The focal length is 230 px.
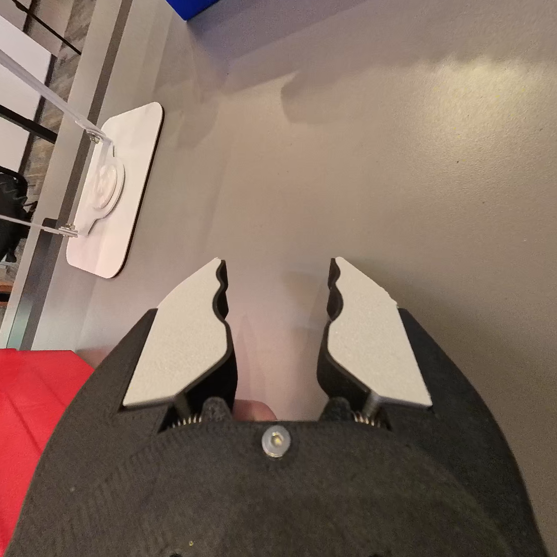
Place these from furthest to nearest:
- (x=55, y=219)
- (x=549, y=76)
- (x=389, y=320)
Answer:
(x=55, y=219) > (x=549, y=76) > (x=389, y=320)

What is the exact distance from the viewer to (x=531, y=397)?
99 mm

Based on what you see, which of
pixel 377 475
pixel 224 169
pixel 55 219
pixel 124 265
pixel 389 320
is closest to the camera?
pixel 377 475

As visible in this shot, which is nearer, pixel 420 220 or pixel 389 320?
pixel 389 320

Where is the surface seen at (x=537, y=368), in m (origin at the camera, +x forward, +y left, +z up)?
(0.099, -0.110, -0.038)

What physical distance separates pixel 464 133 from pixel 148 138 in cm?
31.8

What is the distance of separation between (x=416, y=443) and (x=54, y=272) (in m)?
0.508

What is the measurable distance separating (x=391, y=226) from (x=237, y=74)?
217 millimetres

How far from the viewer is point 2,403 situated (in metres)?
0.169

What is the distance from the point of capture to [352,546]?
0.037 metres

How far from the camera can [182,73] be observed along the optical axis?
27.8cm

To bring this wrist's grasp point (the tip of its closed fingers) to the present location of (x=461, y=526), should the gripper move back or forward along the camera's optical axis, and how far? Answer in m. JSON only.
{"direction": "back", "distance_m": 0.104}

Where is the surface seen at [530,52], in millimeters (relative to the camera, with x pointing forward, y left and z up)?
(117, -126, 113)

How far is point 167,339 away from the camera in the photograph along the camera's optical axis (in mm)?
77

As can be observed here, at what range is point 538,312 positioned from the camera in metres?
0.102

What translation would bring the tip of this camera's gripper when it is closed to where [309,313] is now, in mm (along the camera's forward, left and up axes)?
(11, -20, -33)

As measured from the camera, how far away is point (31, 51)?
3.038m

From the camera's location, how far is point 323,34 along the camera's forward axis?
0.600ft

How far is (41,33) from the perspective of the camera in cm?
331.1

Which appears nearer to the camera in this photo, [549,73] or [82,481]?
[82,481]

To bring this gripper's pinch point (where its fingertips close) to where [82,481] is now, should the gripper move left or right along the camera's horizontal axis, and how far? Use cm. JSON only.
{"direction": "left", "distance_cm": 3.9}

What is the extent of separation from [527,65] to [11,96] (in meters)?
4.999

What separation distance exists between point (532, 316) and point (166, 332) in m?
0.151

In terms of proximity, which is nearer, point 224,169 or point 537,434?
point 537,434

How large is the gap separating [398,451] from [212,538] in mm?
37

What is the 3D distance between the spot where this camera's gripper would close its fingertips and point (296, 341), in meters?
0.055

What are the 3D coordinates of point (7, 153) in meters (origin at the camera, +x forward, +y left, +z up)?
(3.034, 3.519, 1.617)
